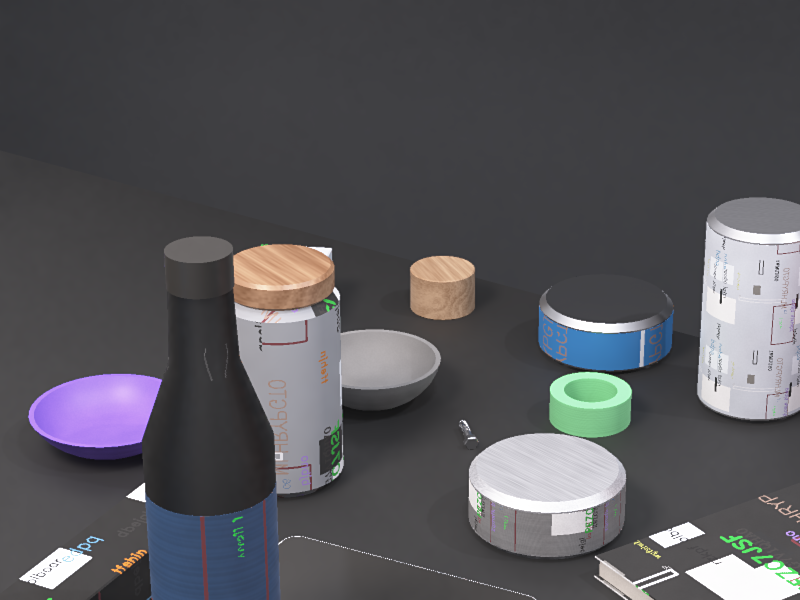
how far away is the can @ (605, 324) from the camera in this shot 131 cm.
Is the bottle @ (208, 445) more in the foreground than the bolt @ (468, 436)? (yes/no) Yes.
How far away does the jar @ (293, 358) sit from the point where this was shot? 115 cm.
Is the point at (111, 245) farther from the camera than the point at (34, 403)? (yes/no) Yes.
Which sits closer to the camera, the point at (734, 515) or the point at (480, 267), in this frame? The point at (734, 515).
